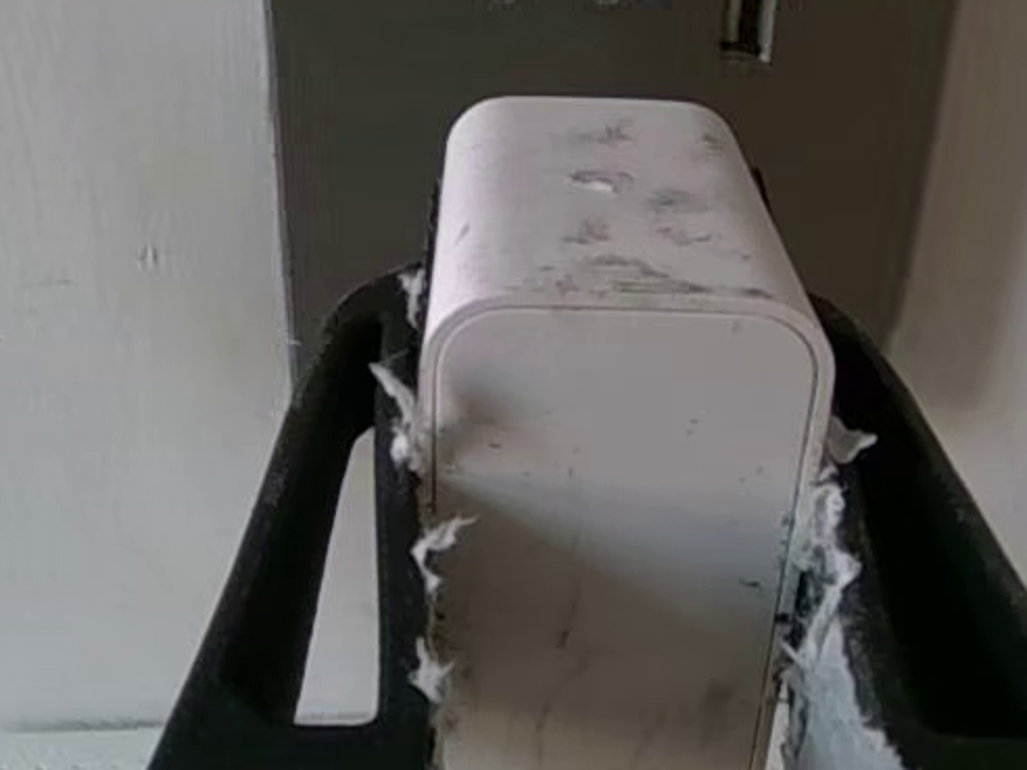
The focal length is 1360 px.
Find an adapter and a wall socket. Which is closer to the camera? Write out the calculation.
Adapter: pixel (621, 487), depth ~ 9.9 cm
Wall socket: pixel (621, 28), depth ~ 16.9 cm
Compare the depths: 9.9 < 16.9
Closer to the camera: adapter
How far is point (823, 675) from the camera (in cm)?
9.4
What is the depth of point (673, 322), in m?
0.09
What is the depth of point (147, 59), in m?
0.18
